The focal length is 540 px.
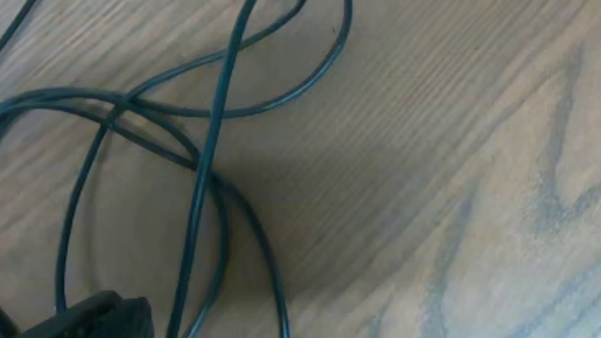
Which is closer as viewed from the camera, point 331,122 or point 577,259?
point 577,259

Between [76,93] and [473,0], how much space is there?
0.259 m

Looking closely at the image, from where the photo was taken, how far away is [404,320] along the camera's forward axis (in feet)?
0.924

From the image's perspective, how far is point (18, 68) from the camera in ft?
1.254

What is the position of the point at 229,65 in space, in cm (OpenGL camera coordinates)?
(-4.3, 6.6, -34.9)

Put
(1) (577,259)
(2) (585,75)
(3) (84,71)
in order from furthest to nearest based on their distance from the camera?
(3) (84,71) > (2) (585,75) > (1) (577,259)

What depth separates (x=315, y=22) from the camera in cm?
34.4

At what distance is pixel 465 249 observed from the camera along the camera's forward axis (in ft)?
0.931

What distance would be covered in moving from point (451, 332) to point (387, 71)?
155 millimetres

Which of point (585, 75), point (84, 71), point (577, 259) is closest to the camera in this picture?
point (577, 259)

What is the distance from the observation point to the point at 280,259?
30.6 cm

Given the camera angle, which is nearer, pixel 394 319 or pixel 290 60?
pixel 394 319

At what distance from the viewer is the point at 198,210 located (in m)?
0.324

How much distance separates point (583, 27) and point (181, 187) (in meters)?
0.262

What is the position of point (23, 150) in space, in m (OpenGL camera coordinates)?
(-0.168, 0.012, -0.363)

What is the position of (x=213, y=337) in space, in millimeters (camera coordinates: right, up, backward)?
(-45, -89, -303)

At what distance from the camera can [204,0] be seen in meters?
0.367

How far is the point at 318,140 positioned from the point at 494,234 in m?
0.115

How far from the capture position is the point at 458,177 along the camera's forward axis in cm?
29.5

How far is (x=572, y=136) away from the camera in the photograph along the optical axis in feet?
0.939

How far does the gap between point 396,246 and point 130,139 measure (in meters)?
0.174

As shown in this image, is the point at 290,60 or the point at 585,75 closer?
the point at 585,75
